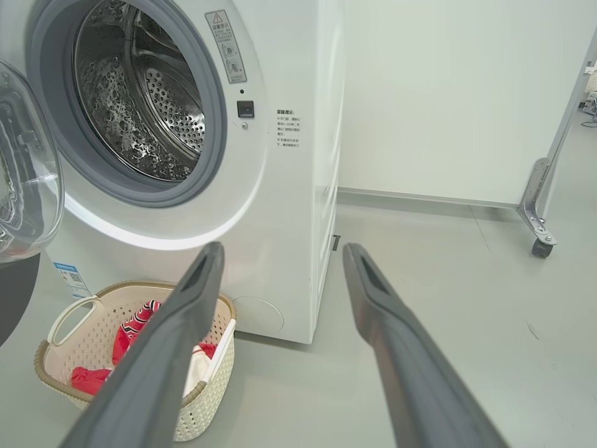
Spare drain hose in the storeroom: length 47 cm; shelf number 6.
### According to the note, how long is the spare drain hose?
The spare drain hose is 47 cm long.

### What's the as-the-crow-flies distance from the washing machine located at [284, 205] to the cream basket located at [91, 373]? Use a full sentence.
The direct distance between the washing machine located at [284, 205] and the cream basket located at [91, 373] works out to 38.3 cm.

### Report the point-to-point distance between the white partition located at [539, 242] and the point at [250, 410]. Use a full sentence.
The point at [250, 410] lies at a distance from the white partition located at [539, 242] of about 81.8 cm.

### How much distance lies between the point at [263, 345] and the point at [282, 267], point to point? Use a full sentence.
The estimated distance from the point at [282, 267] to the point at [263, 345] is 20.2 cm.

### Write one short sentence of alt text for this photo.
A gripper faces an open front-loading washing machine with a basket of laundry on the floor beside it.

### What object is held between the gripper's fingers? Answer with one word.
Nothing

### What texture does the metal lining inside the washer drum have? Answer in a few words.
Perforated with small holes

